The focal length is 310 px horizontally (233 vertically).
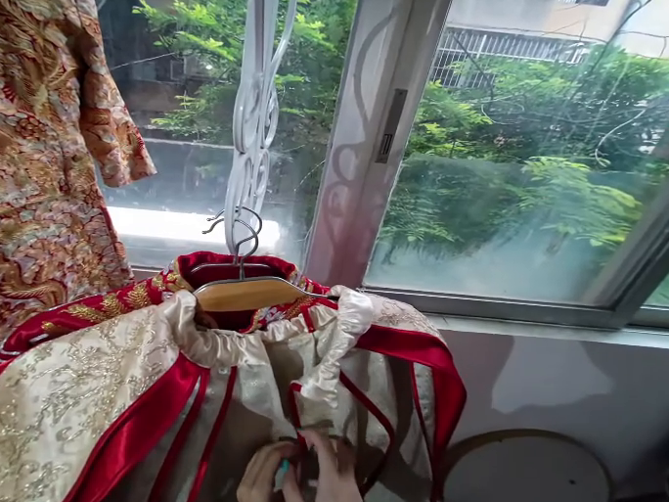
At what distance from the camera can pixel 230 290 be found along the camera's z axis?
1.010 ft

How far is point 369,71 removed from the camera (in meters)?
0.54

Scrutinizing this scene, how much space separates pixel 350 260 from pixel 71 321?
58.1cm

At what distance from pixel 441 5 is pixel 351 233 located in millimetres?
578

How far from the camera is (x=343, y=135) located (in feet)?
1.99

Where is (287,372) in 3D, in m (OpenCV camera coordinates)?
(-0.061, 0.195, 0.414)

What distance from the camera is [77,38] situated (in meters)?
0.34

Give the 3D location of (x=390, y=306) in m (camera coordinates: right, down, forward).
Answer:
(0.059, 0.079, 0.377)

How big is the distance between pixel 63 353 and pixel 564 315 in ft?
3.77

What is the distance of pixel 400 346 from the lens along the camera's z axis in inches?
14.99

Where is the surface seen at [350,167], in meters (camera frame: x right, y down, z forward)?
(0.032, -0.235, 0.650)

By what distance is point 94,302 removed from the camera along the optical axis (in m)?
0.31

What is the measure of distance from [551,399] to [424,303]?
63.4cm

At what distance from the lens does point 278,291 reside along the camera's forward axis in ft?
1.09

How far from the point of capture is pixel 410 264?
2.779ft

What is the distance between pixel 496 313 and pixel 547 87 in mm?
2461

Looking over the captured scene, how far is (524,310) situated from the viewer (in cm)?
99.7

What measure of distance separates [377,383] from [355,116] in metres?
0.58
